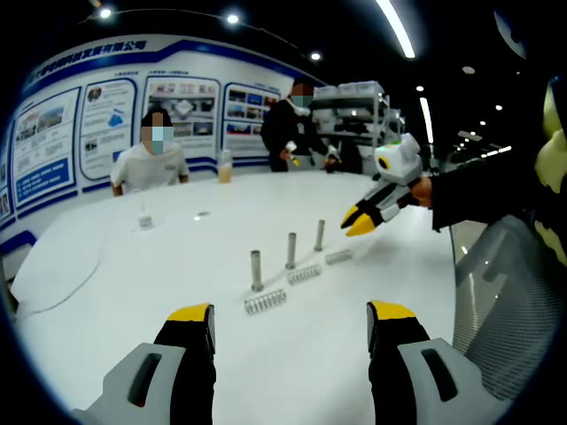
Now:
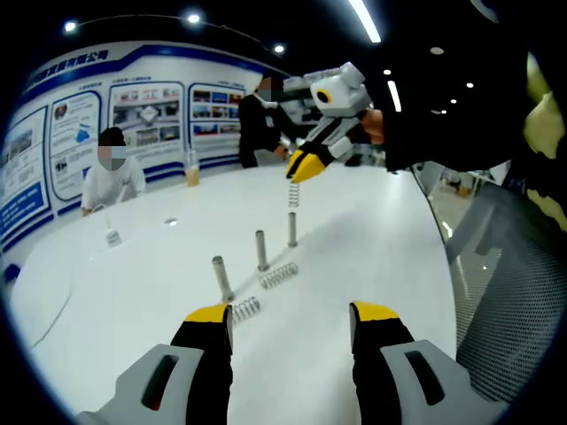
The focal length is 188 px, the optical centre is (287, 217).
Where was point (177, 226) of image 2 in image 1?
[210, 219]
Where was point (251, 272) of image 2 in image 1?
[281, 268]
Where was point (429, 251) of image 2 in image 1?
[439, 270]
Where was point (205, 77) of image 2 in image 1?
[242, 78]
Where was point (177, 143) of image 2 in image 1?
[210, 139]
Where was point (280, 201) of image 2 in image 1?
[311, 208]
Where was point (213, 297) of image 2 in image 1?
[243, 285]
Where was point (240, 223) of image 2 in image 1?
[270, 224]
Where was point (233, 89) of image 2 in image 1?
[268, 92]
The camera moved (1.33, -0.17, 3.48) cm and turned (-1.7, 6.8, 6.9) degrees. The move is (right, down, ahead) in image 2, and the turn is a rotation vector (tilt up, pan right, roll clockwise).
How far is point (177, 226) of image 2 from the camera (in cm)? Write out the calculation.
Same point in image 1: (210, 219)
Lens distortion: too large to triangulate
Depth ≈ 40.1 cm
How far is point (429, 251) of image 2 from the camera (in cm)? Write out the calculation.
Same point in image 1: (439, 270)
Lens distortion: too large to triangulate
Depth ≈ 27.0 cm
